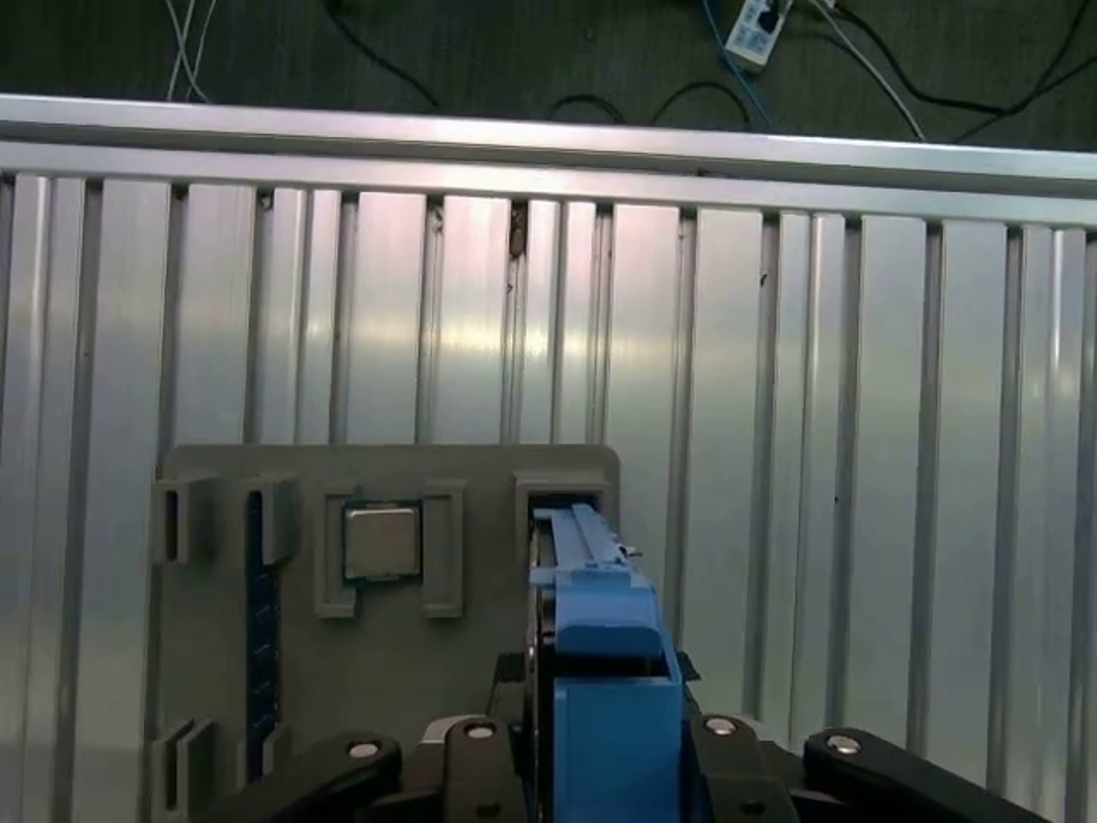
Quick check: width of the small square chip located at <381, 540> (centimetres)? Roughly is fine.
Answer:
3 centimetres
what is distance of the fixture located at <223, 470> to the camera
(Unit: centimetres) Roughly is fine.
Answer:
31 centimetres
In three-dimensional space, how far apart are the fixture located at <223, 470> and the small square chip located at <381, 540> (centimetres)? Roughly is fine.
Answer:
8 centimetres
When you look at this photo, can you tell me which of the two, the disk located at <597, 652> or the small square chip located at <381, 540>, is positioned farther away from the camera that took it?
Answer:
the small square chip
